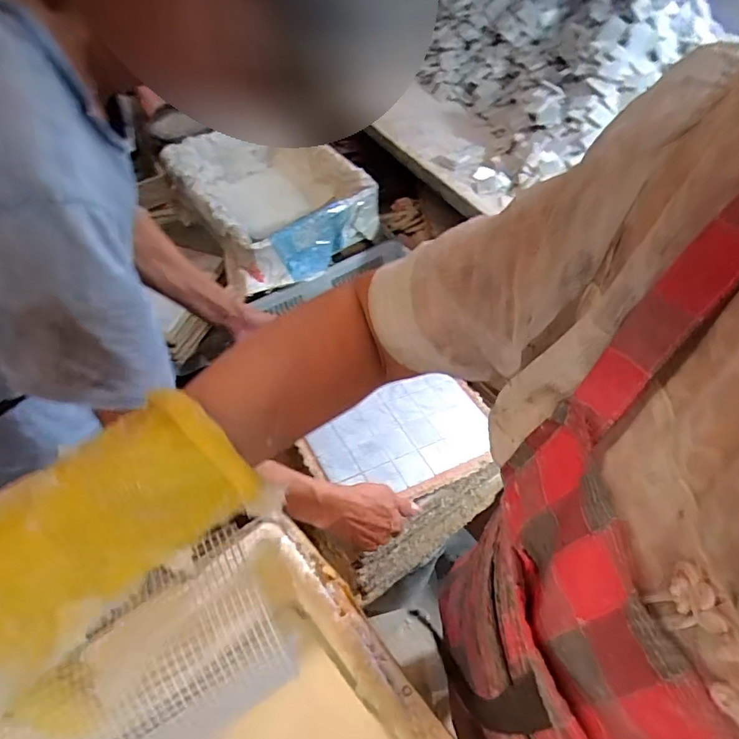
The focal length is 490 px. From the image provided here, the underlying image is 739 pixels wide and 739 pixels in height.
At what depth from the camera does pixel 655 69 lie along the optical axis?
1309mm

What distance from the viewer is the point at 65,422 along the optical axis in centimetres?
55.4

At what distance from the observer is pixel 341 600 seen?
500 mm

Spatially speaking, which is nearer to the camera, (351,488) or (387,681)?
(387,681)

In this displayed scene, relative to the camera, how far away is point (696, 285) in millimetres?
194

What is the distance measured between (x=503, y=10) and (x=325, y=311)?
188.2 cm

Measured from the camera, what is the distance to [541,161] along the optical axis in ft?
3.972

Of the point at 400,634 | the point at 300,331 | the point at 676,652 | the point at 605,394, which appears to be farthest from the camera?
the point at 400,634

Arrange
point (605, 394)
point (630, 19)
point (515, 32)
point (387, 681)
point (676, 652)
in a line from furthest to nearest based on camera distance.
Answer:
point (515, 32) > point (630, 19) > point (387, 681) > point (605, 394) > point (676, 652)

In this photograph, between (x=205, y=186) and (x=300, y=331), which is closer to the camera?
(x=300, y=331)

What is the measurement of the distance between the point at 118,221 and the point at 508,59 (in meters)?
1.622

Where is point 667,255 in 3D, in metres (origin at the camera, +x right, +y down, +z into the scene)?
(0.123, -0.047, 0.202)

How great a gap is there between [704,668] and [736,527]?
2.32 inches

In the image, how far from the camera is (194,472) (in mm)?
229

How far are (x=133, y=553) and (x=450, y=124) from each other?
1.638 m

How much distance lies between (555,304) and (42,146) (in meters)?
0.337

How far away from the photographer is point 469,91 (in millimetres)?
1679

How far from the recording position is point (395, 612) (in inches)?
47.39

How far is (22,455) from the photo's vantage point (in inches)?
22.05

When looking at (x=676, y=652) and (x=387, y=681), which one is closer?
(x=676, y=652)

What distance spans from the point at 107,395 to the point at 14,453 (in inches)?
8.78

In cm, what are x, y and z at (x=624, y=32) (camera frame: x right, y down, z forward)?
(70.6, -93.4, 135.9)

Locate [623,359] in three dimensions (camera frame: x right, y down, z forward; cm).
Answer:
(11.8, -0.4, 22.7)
